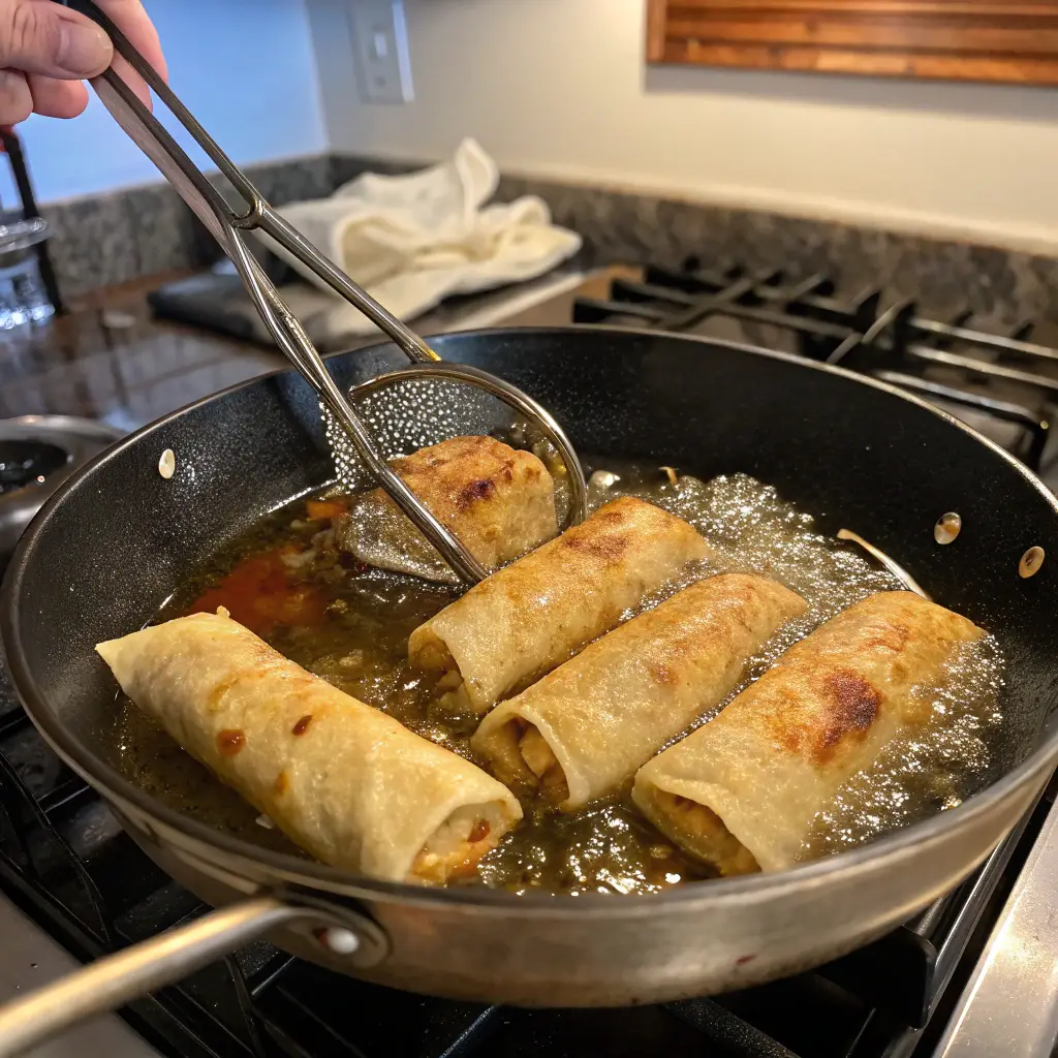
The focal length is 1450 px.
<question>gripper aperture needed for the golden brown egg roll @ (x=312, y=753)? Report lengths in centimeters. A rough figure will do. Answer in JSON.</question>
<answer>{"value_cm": 4}</answer>
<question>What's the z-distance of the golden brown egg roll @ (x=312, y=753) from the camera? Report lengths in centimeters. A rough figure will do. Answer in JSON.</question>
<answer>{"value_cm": 41}</answer>
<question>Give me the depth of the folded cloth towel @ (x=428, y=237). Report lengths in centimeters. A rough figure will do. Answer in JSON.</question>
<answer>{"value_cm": 79}</answer>
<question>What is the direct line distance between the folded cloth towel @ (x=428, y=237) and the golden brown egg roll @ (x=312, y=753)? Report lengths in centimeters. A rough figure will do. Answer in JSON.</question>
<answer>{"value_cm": 43}</answer>
